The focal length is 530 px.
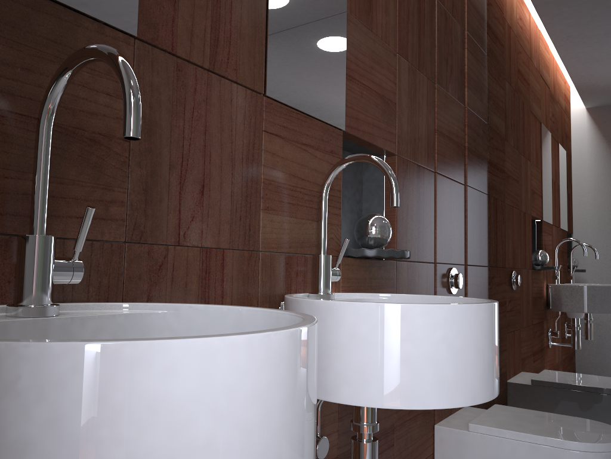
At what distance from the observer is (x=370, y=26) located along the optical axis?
4.88 feet

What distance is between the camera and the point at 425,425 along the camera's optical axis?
1.72m

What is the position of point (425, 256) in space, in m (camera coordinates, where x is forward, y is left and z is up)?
(1.76, -0.40, -0.09)

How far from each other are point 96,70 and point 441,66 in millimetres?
1449

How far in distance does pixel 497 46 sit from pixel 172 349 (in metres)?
2.41

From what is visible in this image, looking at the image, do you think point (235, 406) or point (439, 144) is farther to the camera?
point (439, 144)

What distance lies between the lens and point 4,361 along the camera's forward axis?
1.09ft

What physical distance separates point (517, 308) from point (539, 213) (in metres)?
0.41

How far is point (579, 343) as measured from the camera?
210 centimetres

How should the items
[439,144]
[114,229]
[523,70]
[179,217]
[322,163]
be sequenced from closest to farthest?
[114,229], [179,217], [322,163], [439,144], [523,70]

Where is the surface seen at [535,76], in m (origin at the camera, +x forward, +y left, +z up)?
(2.28, -0.99, 0.66)

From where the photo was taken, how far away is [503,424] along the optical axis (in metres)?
1.71

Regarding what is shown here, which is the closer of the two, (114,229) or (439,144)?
(114,229)

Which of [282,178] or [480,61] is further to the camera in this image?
[480,61]

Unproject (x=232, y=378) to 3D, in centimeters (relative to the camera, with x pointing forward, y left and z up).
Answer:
(39, 5, -11)

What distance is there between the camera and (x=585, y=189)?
7.00 ft

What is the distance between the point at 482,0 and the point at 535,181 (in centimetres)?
84

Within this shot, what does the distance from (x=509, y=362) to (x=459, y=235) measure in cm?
64

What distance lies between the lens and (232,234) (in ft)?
3.25

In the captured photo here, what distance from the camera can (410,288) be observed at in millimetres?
1656

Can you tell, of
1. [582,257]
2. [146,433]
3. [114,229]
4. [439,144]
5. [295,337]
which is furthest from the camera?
[582,257]

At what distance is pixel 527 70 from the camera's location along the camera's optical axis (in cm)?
230

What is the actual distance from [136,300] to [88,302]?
10cm
